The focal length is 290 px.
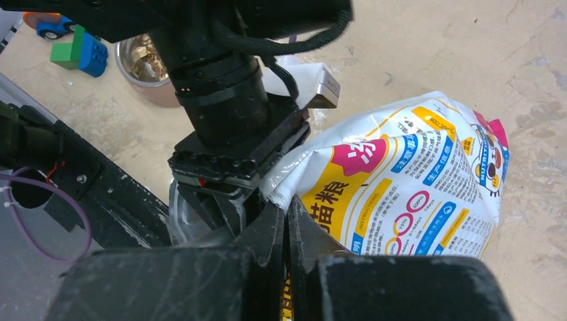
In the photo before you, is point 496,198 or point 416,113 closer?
point 416,113

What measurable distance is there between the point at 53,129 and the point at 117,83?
0.426ft

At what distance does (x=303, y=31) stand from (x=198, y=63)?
0.06 meters

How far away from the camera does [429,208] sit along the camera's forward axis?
217 mm

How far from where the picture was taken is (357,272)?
32mm

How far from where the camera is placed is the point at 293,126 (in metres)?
0.22

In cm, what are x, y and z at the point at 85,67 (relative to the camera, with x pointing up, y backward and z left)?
(15.7, -46.6, 33.1)

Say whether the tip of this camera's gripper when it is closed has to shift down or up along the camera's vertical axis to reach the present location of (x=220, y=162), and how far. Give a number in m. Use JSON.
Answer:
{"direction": "up", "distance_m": 0.028}

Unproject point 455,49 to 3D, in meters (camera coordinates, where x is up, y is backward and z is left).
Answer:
(0.161, -0.400, -0.231)

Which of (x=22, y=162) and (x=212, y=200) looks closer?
(x=212, y=200)

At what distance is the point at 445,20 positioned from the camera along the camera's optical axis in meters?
0.41

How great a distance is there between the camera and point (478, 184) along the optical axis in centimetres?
25.5

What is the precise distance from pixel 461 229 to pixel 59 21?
26.09 inches

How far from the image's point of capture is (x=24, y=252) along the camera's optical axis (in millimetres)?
467

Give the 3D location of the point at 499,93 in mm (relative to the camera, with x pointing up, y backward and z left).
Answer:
(95, -383, -281)

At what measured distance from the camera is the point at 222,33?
157 millimetres

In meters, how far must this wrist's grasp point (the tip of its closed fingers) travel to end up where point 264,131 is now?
0.07

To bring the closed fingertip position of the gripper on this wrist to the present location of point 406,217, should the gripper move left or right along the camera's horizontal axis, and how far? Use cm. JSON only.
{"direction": "right", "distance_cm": 8.7}

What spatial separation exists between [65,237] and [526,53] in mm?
729

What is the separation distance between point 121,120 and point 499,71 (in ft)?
1.87

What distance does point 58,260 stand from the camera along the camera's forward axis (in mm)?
452

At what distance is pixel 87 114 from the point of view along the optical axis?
48.9 centimetres

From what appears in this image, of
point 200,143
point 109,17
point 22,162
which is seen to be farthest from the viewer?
point 22,162

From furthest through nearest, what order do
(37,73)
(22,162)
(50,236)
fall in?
(37,73) → (50,236) → (22,162)

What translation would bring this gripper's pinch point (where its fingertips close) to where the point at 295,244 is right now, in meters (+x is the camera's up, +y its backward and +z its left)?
(0.003, 0.065, -0.004)

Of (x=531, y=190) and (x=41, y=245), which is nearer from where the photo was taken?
(x=531, y=190)

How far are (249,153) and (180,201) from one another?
0.306 feet
